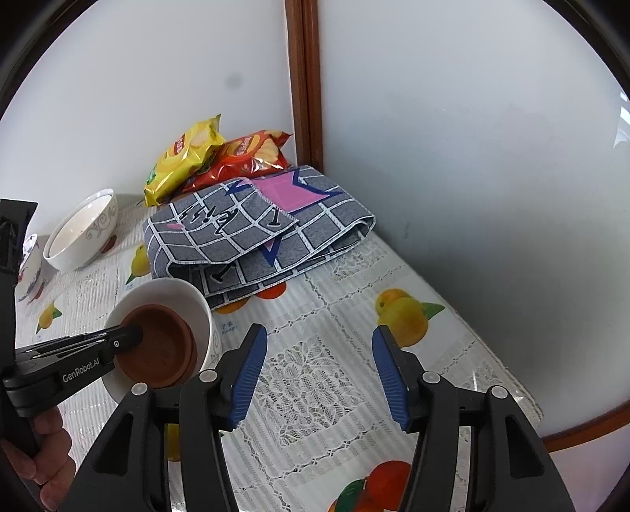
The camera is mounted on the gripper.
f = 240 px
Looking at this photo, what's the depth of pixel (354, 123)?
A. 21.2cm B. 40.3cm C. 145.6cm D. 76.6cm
B
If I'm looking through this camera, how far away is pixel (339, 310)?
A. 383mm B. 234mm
B
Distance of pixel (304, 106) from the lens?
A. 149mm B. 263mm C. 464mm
C
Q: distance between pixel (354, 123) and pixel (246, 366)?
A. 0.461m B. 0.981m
A
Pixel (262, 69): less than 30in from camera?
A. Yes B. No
A
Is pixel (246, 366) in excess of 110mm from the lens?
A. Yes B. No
B
